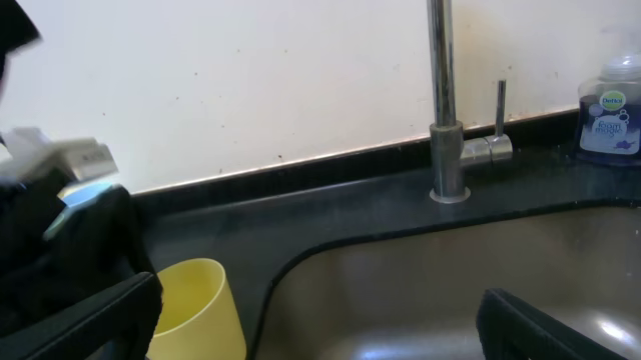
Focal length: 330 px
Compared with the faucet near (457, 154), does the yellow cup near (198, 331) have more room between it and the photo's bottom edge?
No

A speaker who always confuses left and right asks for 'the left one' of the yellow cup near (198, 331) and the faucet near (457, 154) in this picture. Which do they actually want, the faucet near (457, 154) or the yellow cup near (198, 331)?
The faucet

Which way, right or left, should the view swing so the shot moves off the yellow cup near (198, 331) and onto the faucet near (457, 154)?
Right

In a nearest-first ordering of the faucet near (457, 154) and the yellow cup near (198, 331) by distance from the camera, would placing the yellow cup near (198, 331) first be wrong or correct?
Correct

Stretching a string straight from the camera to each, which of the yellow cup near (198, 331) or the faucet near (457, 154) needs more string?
The faucet

